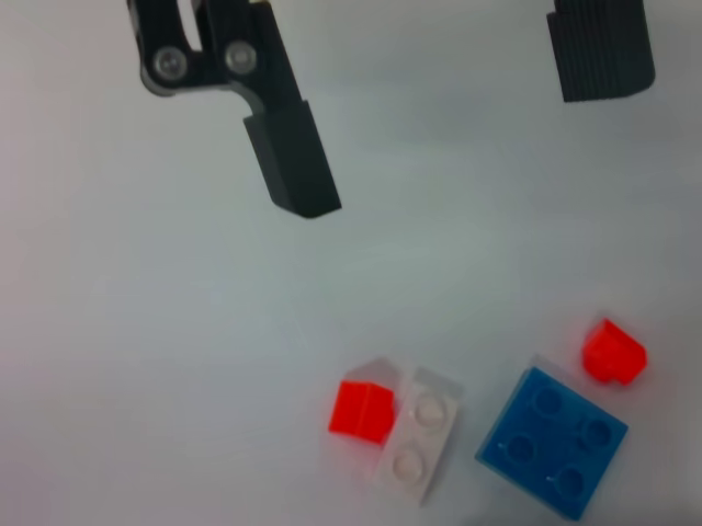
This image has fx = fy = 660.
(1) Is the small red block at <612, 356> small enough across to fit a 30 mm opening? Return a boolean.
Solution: true
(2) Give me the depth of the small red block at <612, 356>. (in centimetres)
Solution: 19.2 cm or so.
